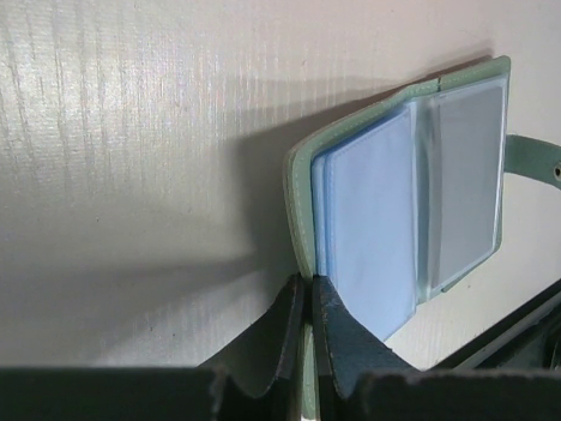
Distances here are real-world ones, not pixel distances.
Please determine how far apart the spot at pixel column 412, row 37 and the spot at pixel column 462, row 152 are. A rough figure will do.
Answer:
5 cm
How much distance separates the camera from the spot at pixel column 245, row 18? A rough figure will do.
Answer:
13 cm
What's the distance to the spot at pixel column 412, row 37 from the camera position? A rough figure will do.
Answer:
18 cm
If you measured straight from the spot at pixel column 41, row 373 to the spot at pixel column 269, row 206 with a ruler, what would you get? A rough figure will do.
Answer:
12 cm
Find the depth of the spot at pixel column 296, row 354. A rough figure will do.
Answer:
8 cm
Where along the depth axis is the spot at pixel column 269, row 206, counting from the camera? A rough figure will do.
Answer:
15 cm
